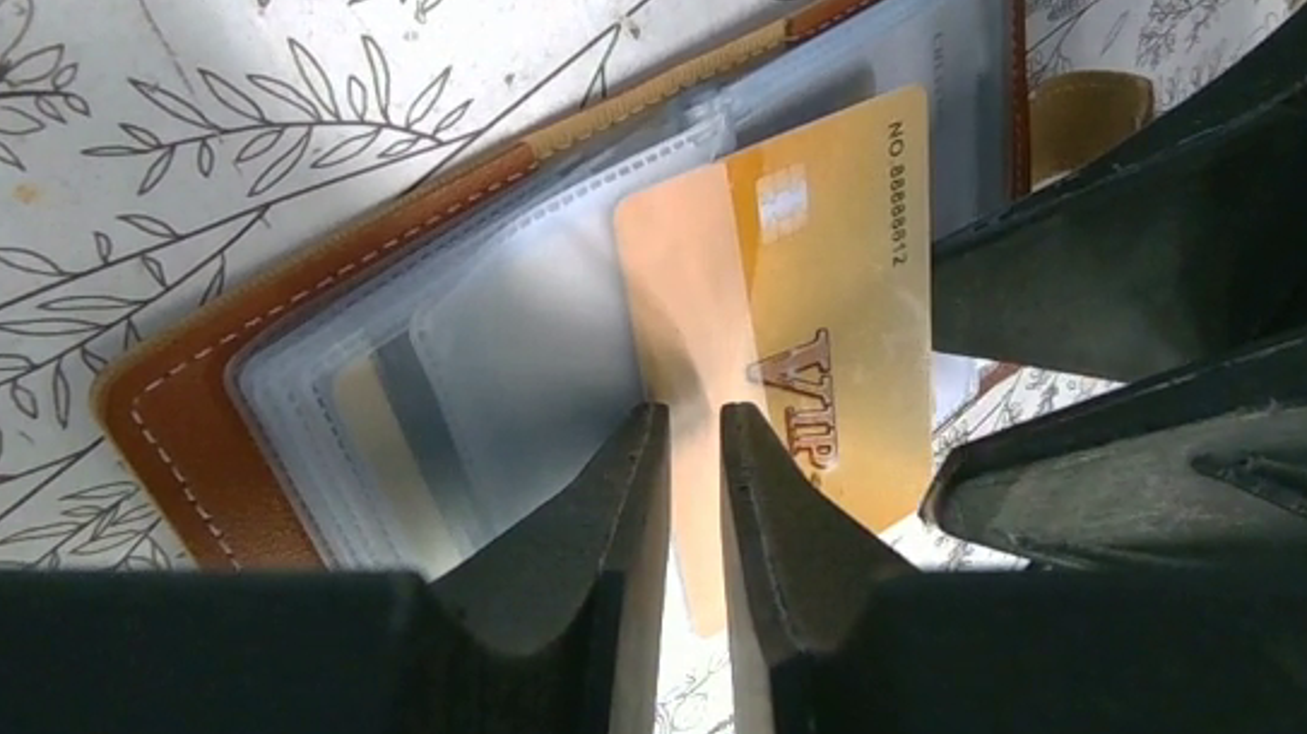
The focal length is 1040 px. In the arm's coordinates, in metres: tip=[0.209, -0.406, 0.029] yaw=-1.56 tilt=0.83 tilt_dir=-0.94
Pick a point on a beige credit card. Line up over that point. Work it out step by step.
Beige credit card: at (771, 244)
Where the gripper would land: (677, 400)
Gap right in the image ~ 0.015 m
Gap up in the image ~ 0.022 m
Image right, in the arm's axes = (cos(yaw), sin(yaw)) = (cos(-1.56), sin(-1.56)) = (0.011, -1.000)
Image up, in the arm's axes = (-sin(yaw), cos(yaw)) = (1.000, 0.011)
Move = gap right * image right + gap up * image up = 0.015 * (0.011, -1.000) + 0.022 * (1.000, 0.011) = (0.022, -0.015) m
Target = tip + move = (0.209, -0.406) + (0.022, -0.015) = (0.231, -0.421) m
Length of the move = sqrt(0.022**2 + (-0.015)**2) = 0.027 m
Lined up before the move (within 0.02 m)? 0.027 >= 0.02, so no
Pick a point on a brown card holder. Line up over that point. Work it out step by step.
Brown card holder: at (176, 427)
Where the gripper would land: (677, 400)
Gap right in the image ~ -0.063 m
Gap up in the image ~ 0.018 m, ignoring height (the point only appears below the landing spot because of the viewpoint)
Image right, in the arm's axes = (cos(yaw), sin(yaw)) = (cos(-1.56), sin(-1.56)) = (0.011, -1.000)
Image up, in the arm's axes = (-sin(yaw), cos(yaw)) = (1.000, 0.011)
Move = gap right * image right + gap up * image up = -0.063 * (0.011, -1.000) + 0.018 * (1.000, 0.011) = (0.017, 0.063) m
Target = tip + move = (0.209, -0.406) + (0.017, 0.063) = (0.226, -0.343) m
Length of the move = sqrt(0.017**2 + 0.063**2) = 0.065 m
Lined up before the move (within 0.02 m)? 0.065 >= 0.02, so no
